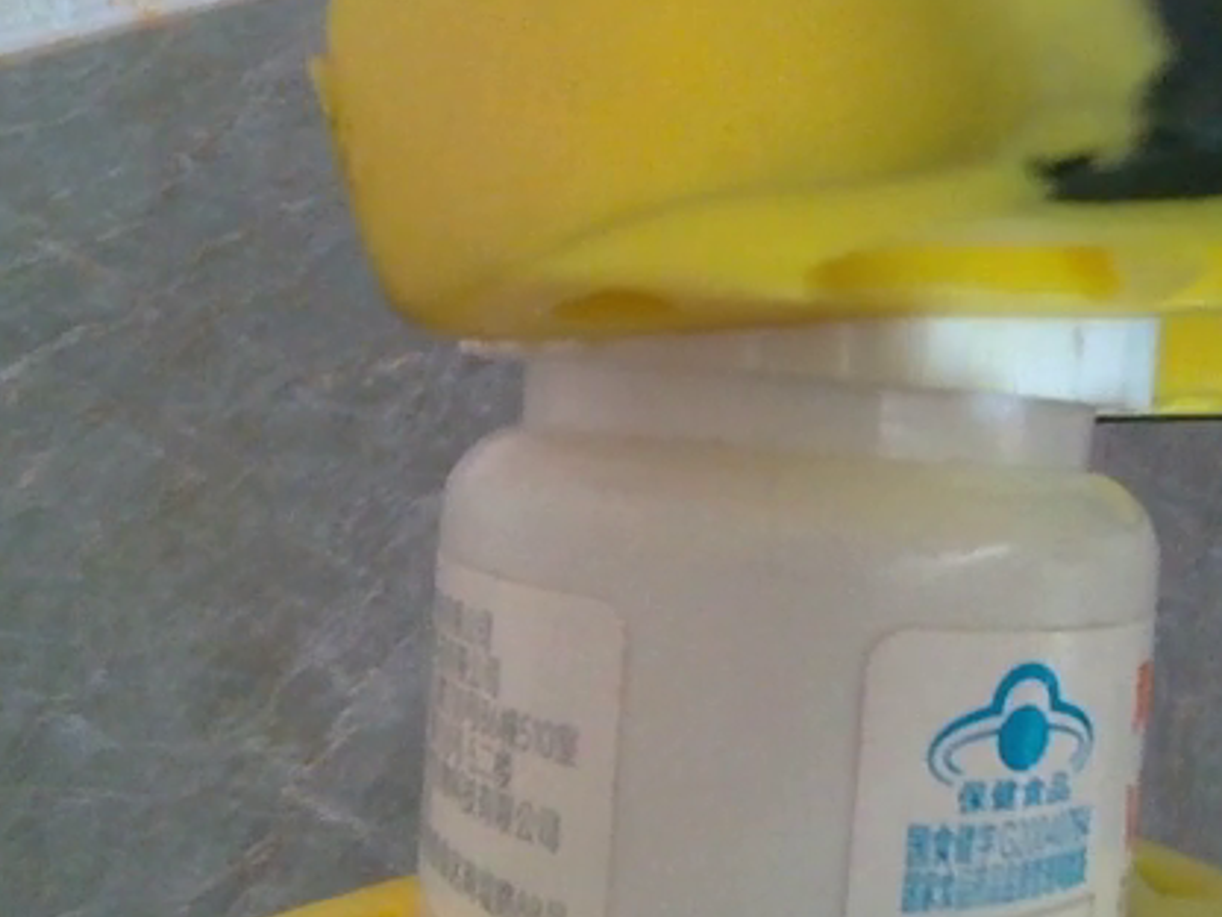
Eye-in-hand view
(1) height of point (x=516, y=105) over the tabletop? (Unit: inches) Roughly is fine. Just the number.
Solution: 10
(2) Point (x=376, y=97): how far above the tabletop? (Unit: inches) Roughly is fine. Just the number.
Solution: 10
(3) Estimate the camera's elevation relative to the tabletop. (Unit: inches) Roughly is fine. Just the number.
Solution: 11
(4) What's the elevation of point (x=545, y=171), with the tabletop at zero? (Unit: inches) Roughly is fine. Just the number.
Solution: 10
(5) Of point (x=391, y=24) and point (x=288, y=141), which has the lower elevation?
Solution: point (x=288, y=141)
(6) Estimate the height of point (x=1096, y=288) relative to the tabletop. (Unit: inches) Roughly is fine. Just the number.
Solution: 10
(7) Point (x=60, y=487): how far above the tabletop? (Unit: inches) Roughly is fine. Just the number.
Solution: 0
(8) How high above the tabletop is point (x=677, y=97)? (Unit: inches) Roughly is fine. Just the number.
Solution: 10
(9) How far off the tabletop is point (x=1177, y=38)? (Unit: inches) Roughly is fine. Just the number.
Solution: 11
